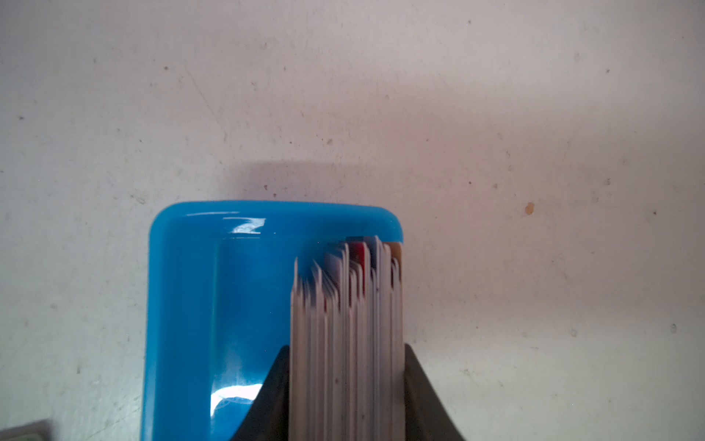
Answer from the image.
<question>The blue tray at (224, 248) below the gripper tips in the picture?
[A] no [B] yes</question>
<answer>[A]</answer>
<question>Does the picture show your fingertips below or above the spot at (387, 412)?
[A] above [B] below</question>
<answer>[A]</answer>
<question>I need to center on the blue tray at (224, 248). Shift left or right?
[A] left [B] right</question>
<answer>[A]</answer>
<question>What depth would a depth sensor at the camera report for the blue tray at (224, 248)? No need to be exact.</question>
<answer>5 inches</answer>
